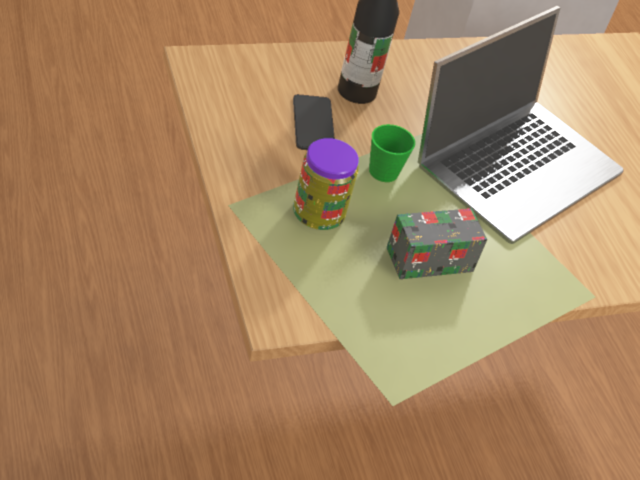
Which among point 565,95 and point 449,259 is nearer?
point 449,259

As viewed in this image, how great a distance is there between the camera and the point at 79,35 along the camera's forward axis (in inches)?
114.89

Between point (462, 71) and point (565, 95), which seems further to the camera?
point (565, 95)

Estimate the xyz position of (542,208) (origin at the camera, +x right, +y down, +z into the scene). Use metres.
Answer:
(0.386, -0.055, 1.769)

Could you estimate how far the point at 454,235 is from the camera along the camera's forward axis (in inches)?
62.53

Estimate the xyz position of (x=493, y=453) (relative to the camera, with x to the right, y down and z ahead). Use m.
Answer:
(0.374, 0.460, 2.197)

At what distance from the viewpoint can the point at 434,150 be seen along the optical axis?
1.801 m

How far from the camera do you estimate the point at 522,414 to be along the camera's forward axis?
89.84 inches

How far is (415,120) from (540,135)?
0.776 ft

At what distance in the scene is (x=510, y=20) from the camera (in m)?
2.695

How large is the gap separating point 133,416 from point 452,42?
1010mm

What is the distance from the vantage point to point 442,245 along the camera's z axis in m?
1.576

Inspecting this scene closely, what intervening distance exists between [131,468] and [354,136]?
0.797 meters

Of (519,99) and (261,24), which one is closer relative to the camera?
(519,99)

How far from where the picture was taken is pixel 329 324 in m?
1.527

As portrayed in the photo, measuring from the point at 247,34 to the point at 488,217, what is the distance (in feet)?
5.043

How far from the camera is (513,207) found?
1.758m

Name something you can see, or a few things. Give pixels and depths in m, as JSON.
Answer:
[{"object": "cup", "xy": [389, 151], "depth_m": 1.781}, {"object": "laptop", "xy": [506, 134], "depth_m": 1.890}]
